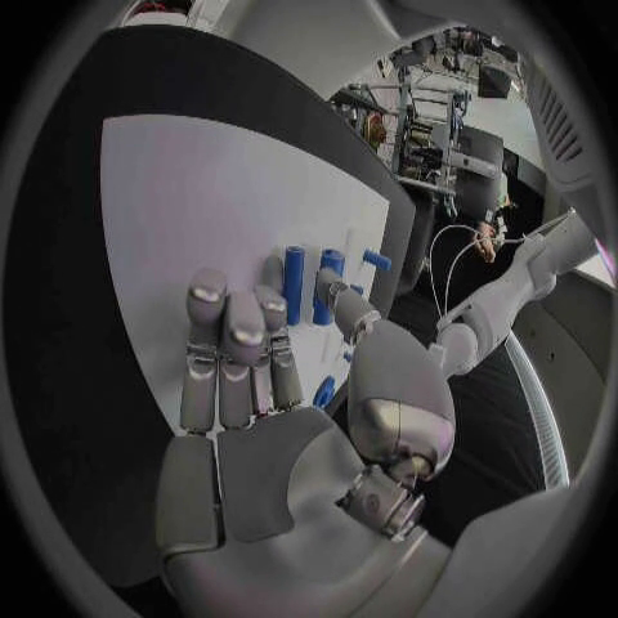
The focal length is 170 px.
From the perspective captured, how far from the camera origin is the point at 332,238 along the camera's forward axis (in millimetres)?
188

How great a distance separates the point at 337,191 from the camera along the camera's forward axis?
0.552ft

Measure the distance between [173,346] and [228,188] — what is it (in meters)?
0.089

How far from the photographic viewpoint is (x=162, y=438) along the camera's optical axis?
0.104 m

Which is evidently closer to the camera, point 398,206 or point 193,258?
point 193,258

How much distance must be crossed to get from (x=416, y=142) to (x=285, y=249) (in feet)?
5.043

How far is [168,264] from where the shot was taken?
3.08 inches

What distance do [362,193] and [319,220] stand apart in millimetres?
95

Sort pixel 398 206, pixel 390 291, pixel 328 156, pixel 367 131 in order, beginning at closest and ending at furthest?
1. pixel 328 156
2. pixel 398 206
3. pixel 390 291
4. pixel 367 131

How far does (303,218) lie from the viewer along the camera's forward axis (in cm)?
14.5

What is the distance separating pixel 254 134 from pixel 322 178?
3.02 inches

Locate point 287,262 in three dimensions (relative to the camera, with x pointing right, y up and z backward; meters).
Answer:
(-0.012, 0.029, -0.135)

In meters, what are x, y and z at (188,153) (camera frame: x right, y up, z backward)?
(-0.061, 0.066, -0.066)

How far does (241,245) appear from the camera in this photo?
111 millimetres

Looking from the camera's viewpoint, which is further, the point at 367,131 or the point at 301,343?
the point at 367,131

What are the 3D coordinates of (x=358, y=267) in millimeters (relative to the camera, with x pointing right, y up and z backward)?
(86, 51, -260)

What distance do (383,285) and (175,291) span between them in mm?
482

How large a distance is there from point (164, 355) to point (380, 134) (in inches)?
70.30

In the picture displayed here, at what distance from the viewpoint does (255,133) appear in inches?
3.50

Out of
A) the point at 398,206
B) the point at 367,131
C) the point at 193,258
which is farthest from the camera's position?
the point at 367,131

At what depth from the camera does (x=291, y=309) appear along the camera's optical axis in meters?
0.152

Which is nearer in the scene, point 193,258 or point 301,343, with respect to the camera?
point 193,258

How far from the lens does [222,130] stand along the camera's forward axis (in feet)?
0.242
